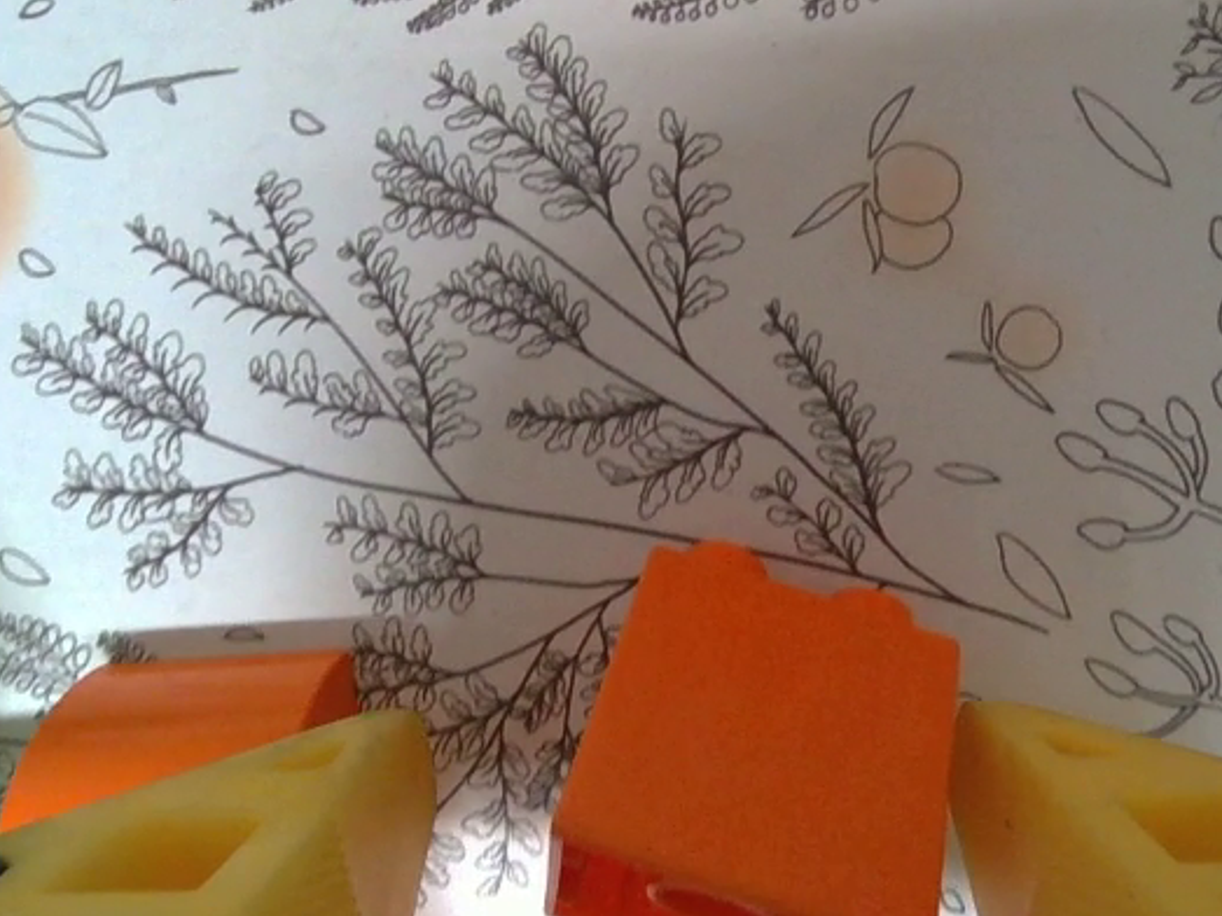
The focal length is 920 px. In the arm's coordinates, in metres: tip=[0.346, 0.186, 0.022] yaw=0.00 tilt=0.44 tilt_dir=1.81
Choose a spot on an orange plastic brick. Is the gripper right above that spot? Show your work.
Orange plastic brick: pixel (758, 741)
Where the gripper would land: (693, 748)
Gap right in the picture ≈ 0.007 m
Gap up in the picture ≈ 0.004 m
Picture right, in the arm's axes = (cos(yaw), sin(yaw)) = (cos(0.00), sin(0.00)) = (1.000, 0.000)
Picture up, in the arm's axes = (-sin(yaw), cos(yaw)) = (0.000, 1.000)
Move = gap right × picture right + gap up × picture up = 0.007 × (1.000, 0.000) + 0.004 × (0.000, 1.000) = (0.007, 0.004) m
Target = tip + move = (0.346, 0.186) + (0.007, 0.004) = (0.353, 0.190) m
Length of the move = √(0.007² + 0.004²) = 0.008 m
Lined up (within 0.02 m)? 0.008 < 0.02, so yes
